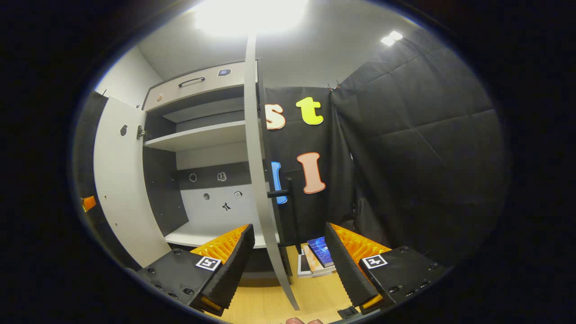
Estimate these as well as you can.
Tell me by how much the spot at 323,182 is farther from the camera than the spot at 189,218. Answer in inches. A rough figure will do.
17
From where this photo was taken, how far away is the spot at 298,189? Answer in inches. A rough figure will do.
38
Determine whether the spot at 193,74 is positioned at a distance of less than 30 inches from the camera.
Yes
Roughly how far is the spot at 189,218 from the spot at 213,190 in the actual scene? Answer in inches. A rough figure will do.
10
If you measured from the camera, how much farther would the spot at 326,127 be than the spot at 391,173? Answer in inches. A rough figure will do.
17
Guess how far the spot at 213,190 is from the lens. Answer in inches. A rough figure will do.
25
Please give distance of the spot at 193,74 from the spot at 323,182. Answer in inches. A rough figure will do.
42
